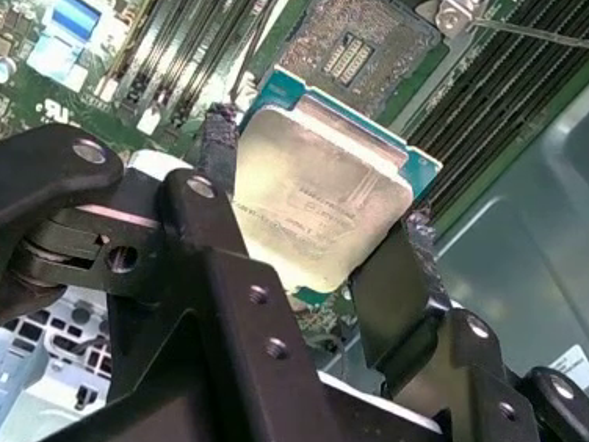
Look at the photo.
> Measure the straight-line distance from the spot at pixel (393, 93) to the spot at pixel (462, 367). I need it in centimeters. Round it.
18 cm
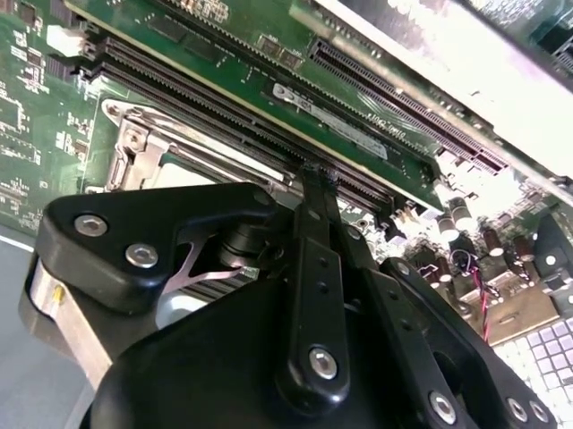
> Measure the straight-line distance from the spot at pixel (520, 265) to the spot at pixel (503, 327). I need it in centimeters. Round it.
3 cm
